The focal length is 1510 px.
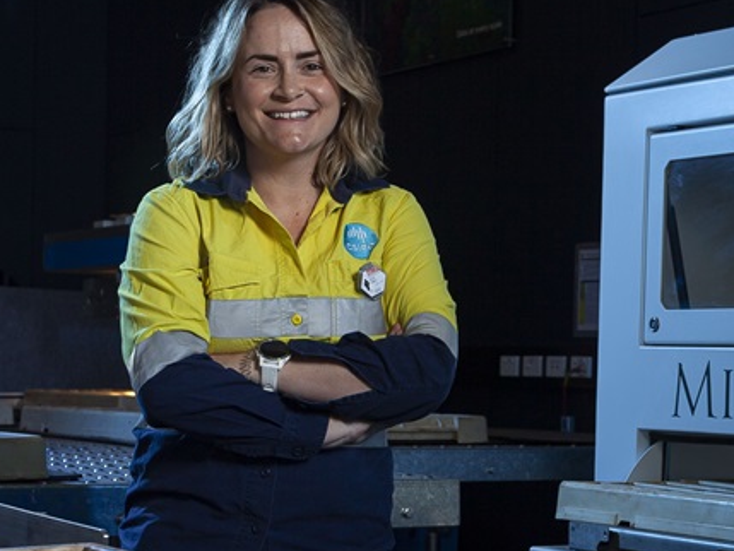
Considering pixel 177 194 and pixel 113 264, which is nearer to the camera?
pixel 177 194

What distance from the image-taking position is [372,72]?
1814 millimetres

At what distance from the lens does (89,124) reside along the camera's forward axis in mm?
7109

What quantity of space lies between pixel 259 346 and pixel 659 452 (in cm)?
68

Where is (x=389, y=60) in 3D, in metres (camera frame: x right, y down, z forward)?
(0.08, -0.72, 5.11)

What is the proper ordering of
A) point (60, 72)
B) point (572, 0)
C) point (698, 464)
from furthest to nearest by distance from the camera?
1. point (60, 72)
2. point (572, 0)
3. point (698, 464)

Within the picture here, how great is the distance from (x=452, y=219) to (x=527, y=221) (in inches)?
17.1

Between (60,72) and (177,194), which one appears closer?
(177,194)

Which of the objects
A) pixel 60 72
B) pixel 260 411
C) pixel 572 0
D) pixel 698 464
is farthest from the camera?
pixel 60 72

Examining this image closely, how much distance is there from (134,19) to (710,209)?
5216 mm

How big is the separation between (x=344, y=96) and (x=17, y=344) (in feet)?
11.3

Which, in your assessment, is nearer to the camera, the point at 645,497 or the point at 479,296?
the point at 645,497

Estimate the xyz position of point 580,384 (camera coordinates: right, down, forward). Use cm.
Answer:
(58, 29, 408)

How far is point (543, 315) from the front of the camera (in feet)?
14.2

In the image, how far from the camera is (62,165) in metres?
7.03

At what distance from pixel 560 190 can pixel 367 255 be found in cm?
256

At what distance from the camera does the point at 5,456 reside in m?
2.16

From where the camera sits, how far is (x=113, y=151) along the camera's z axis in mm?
7052

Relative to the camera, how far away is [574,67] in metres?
4.26

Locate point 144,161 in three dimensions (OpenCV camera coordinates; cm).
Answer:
(-98, -50, 666)

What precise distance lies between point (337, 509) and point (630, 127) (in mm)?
815

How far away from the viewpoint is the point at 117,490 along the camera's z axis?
211cm

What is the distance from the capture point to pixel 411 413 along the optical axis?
5.66 ft
